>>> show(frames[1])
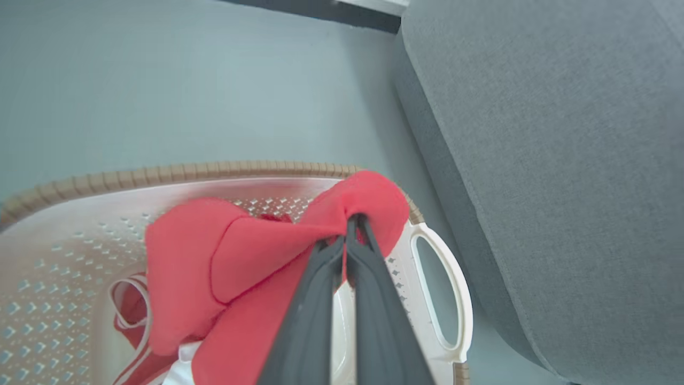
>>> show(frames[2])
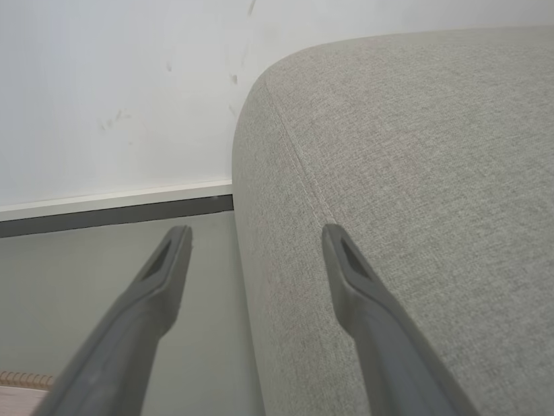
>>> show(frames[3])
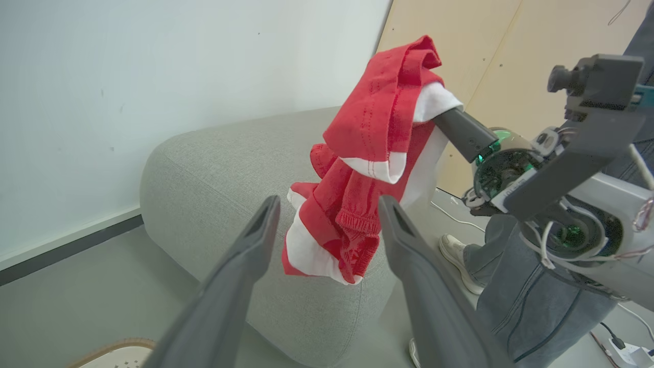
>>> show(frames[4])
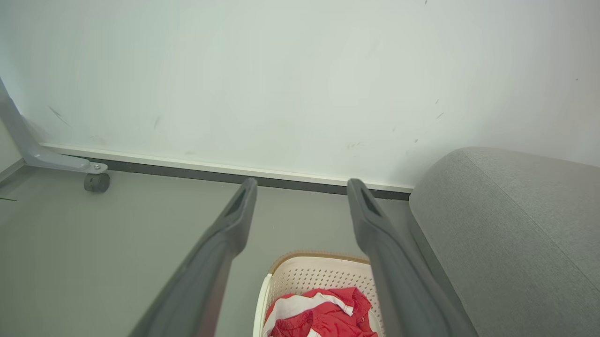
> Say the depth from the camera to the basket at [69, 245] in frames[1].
About 16.5 centimeters.
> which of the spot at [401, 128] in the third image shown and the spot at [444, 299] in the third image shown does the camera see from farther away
The spot at [401, 128] in the third image shown.
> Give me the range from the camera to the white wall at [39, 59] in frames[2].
About 42.4 centimeters.
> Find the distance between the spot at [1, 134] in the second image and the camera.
About 47.4 centimeters.
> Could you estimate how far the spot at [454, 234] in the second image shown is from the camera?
About 12.9 centimeters.
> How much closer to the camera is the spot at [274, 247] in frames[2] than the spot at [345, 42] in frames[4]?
33.5 centimeters.
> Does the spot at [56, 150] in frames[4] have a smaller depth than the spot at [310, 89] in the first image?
No.
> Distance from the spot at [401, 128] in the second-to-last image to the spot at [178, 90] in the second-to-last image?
About 66.5 centimeters.
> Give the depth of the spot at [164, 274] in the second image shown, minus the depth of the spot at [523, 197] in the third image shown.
-7.6 centimeters.
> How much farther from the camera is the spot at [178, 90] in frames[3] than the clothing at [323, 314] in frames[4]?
17.4 centimeters.
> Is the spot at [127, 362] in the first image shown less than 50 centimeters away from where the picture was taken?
Yes.
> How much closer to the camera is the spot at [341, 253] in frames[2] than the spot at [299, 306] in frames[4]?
37.1 centimeters.
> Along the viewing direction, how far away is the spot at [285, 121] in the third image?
About 72.2 centimeters.
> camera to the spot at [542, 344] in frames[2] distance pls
About 9.5 centimeters.
